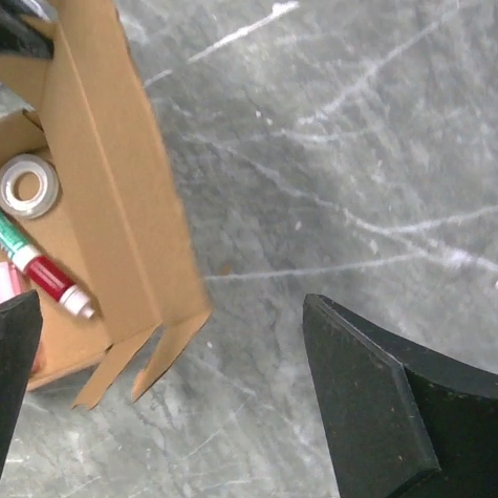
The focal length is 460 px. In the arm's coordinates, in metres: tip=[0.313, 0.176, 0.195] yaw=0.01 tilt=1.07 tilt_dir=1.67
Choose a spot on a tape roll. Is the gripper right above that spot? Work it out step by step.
Tape roll: at (25, 165)
Going straight down, the gripper lands at: (189, 312)
Gap right in the image ≈ -0.154 m
Gap up in the image ≈ 0.124 m
Image right, in the arm's axes = (cos(yaw), sin(yaw)) = (cos(0.01), sin(0.01)) = (1.000, 0.010)
Image up, in the arm's axes = (-sin(yaw), cos(yaw)) = (-0.010, 1.000)
Move = gap right × image right + gap up × image up = -0.154 × (1.000, 0.010) + 0.124 × (-0.010, 1.000) = (-0.155, 0.122) m
Goal = tip + move = (0.313, 0.176) + (-0.155, 0.122) = (0.158, 0.298) m
Length of the move = √((-0.155)² + 0.122²) = 0.197 m
Lined up (within 0.02 m)? 0.197 ≥ 0.02, so no
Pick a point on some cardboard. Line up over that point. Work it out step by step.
Cardboard: at (111, 233)
Going straight down, the gripper lands at: (189, 312)
Gap right in the image ≈ -0.051 m
Gap up in the image ≈ 0.046 m
Image right, in the arm's axes = (cos(yaw), sin(yaw)) = (cos(0.01), sin(0.01)) = (1.000, 0.010)
Image up, in the arm's axes = (-sin(yaw), cos(yaw)) = (-0.010, 1.000)
Move = gap right × image right + gap up × image up = -0.051 × (1.000, 0.010) + 0.046 × (-0.010, 1.000) = (-0.051, 0.045) m
Goal = tip + move = (0.313, 0.176) + (-0.051, 0.045) = (0.262, 0.221) m
Length of the move = √((-0.051)² + 0.045²) = 0.068 m
Lined up before moving (within 0.02 m)? 0.068 ≥ 0.02, so no
